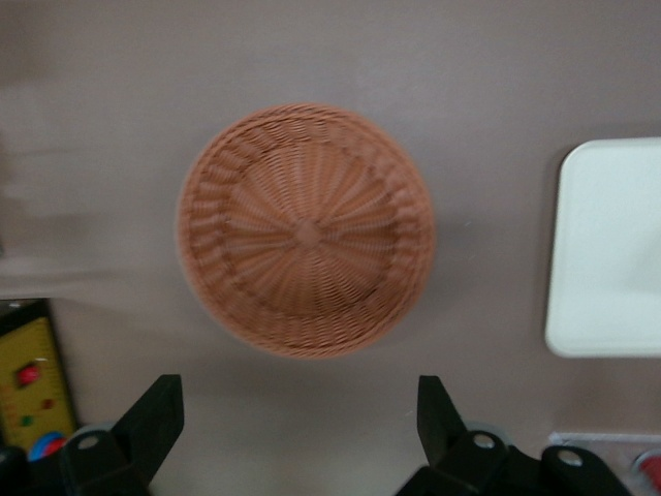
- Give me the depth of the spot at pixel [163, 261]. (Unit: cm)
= 53.0
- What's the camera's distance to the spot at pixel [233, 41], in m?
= 0.459
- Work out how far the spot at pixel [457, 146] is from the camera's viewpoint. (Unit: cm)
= 46.7
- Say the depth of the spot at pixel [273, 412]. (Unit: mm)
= 573
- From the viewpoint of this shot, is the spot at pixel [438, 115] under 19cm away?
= no
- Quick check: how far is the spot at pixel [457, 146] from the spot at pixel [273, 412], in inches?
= 17.2
